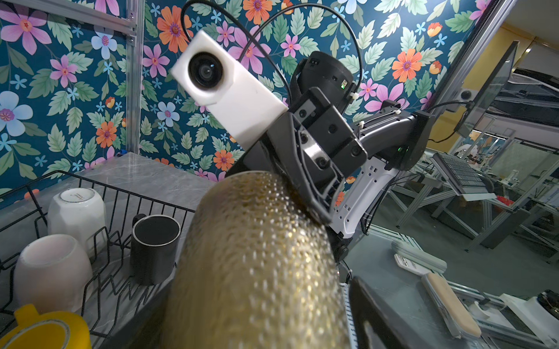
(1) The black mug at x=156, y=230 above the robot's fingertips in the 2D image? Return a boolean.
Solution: true
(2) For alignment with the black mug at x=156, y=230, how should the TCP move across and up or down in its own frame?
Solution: 20.7 centimetres left and 16.1 centimetres down
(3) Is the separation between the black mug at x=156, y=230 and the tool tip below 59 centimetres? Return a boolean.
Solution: true
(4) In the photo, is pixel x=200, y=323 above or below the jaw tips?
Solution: below
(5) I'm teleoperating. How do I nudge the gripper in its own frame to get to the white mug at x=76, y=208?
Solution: 32.5 centimetres left, 10.8 centimetres down and 21.9 centimetres forward
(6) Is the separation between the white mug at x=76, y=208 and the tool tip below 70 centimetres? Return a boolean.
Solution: true
